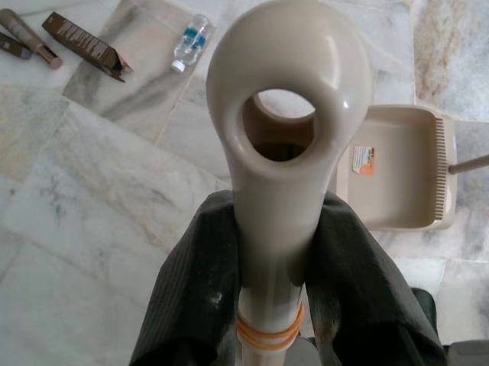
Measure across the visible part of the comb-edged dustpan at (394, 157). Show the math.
True size ≈ 25.9 cm
Edges: (392, 229), (396, 105)
Size in pixels = sqrt((396 - 392)^2 + (229 - 105)^2) = 124 px
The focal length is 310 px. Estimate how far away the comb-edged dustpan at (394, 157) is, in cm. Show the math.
Depth = focal length * true size / size in pixels = 310 * 25.9 / 124 = 64.8 cm
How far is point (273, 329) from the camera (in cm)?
9.8
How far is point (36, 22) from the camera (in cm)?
72.2
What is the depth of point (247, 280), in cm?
8.3
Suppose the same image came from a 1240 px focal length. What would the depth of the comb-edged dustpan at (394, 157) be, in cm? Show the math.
Depth = focal length * true size / size in pixels = 1240 * 25.9 / 124 = 259.0 cm
